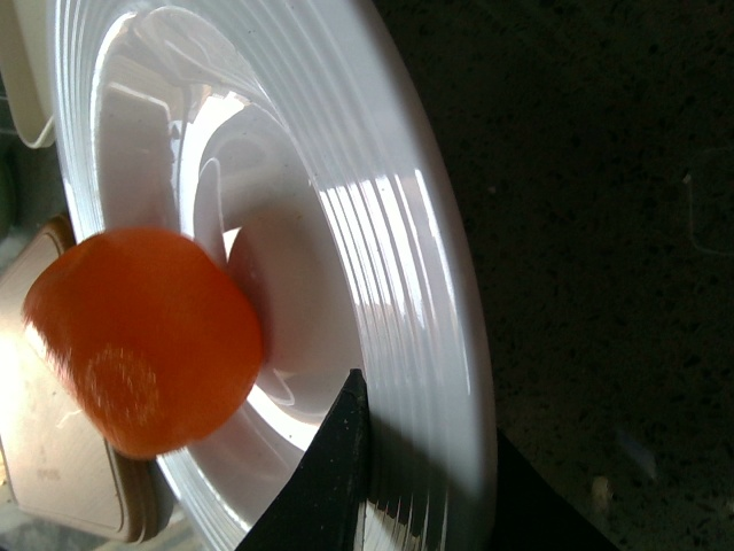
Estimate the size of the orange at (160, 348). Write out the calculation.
True span ~ 7.0 cm
Endpoints: (79, 244), (219, 424)
Span in pixels = sqrt((219 - 79)**2 + (424 - 244)**2) = 228 px
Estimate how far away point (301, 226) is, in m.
0.137
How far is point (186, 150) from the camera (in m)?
0.159
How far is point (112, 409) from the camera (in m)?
0.125
